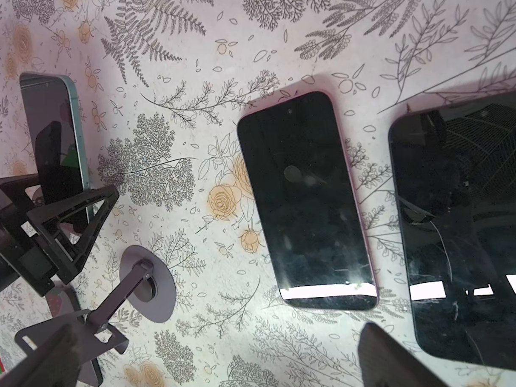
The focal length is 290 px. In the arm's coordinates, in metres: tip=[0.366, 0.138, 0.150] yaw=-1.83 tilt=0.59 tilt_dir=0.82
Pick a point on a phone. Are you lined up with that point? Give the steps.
Phone: at (290, 140)
Where the gripper would land: (312, 223)
Gap right in the image ≈ -0.018 m
Gap up in the image ≈ 0.055 m
Image right, in the arm's axes = (cos(yaw), sin(yaw)) = (cos(-1.83), sin(-1.83)) = (-0.256, -0.967)
Image up, in the arm's axes = (-sin(yaw), cos(yaw)) = (0.967, -0.256)
Move = gap right · image right + gap up · image up = -0.018 · (-0.256, -0.967) + 0.055 · (0.967, -0.256) = (0.058, 0.003) m
New position = tip + move = (0.366, 0.138) + (0.058, 0.003) = (0.424, 0.141) m
Length of the move = √(0.058² + 0.003²) = 0.058 m
Lined up (within 0.02 m)? 0.058 ≥ 0.02, so no
